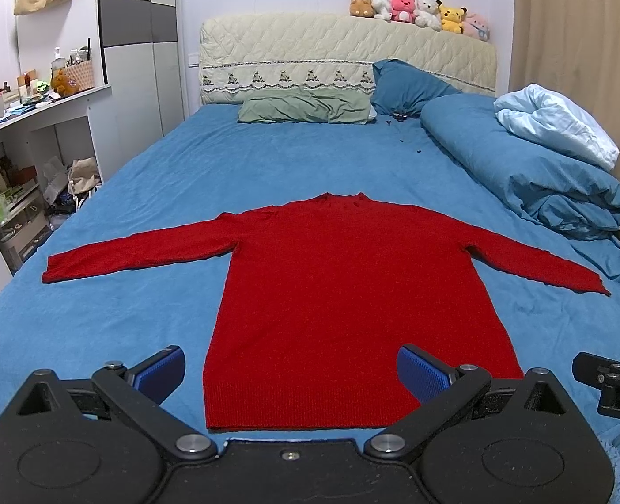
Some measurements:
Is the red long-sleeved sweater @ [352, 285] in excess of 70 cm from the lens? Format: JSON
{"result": false}
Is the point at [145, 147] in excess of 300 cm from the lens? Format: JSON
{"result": false}
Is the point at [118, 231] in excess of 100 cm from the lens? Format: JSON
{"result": false}
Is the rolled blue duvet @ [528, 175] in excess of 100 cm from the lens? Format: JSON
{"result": false}
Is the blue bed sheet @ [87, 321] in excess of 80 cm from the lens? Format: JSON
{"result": false}
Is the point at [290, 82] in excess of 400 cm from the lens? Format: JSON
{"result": false}
